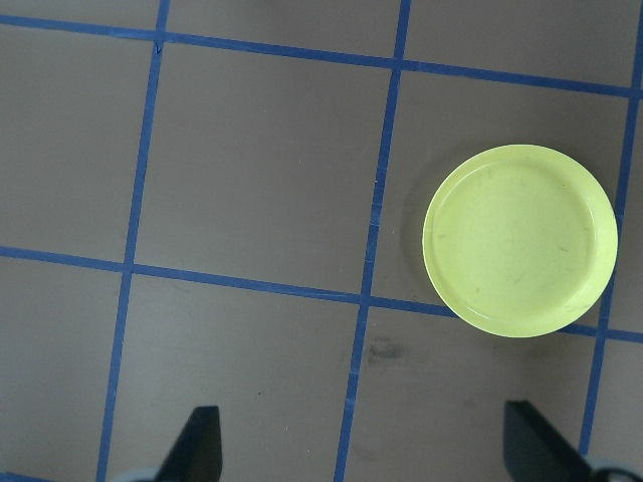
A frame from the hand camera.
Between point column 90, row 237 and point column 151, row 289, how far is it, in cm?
roughly 8.2cm
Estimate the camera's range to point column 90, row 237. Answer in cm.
roughly 47.5cm
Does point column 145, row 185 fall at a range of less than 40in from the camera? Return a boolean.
true
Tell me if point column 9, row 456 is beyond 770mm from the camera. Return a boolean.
false
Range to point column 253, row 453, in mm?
roughly 475mm
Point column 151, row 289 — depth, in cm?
roughly 47.4cm
